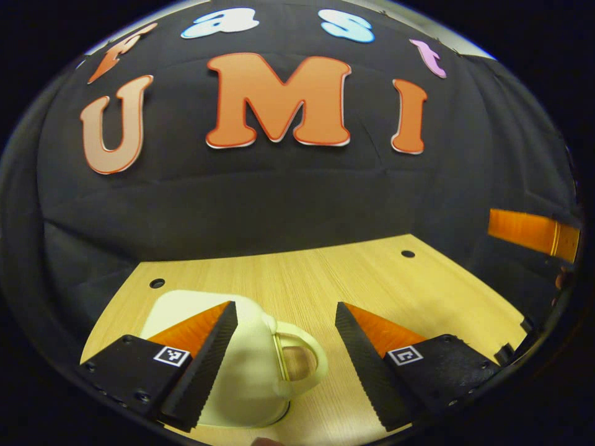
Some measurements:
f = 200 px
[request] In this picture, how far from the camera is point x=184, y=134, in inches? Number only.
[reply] 16
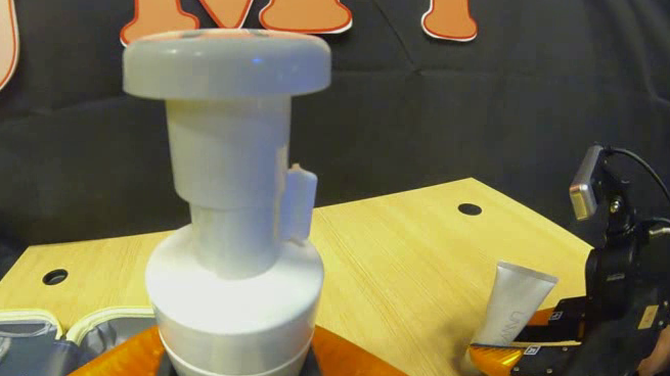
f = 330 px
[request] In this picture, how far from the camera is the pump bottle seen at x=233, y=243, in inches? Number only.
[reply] 3
